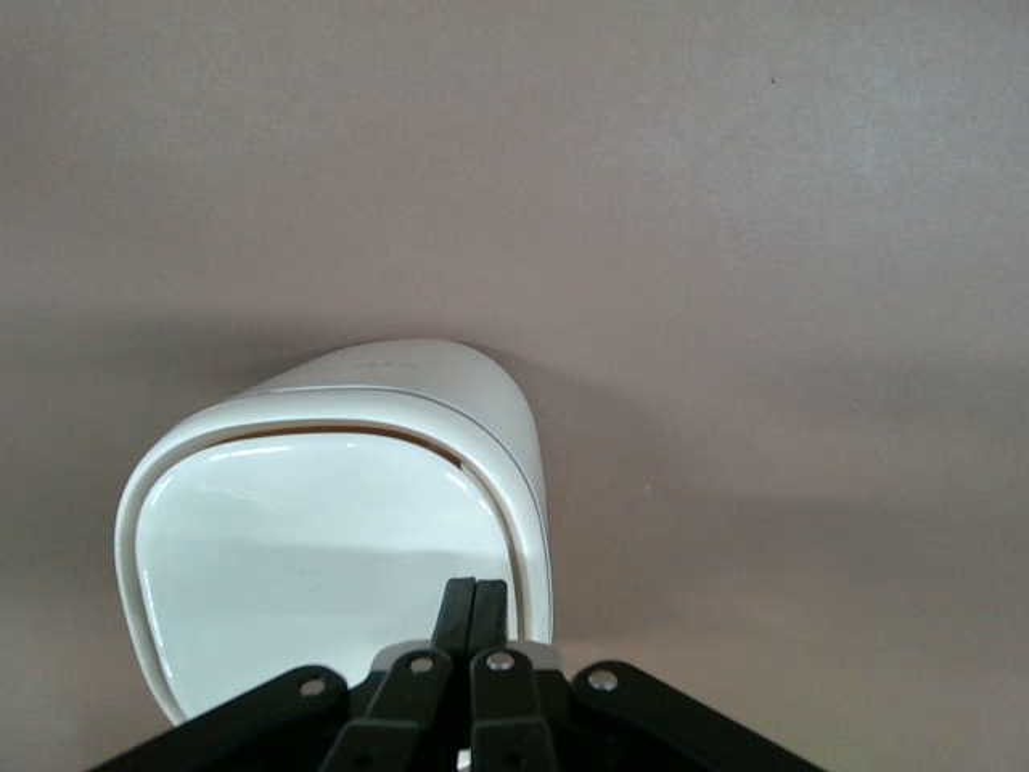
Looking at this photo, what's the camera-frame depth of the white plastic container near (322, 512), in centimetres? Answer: 16.6 centimetres
